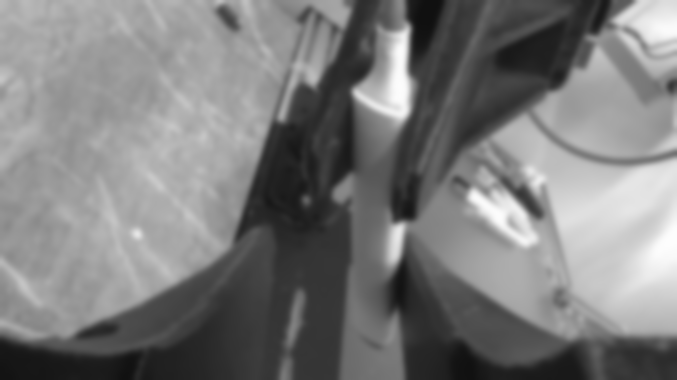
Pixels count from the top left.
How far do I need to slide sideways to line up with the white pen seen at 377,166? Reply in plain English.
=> The left/right displacement of the white pen seen at 377,166 relative to the tool tip is 0.010 meters to the right.
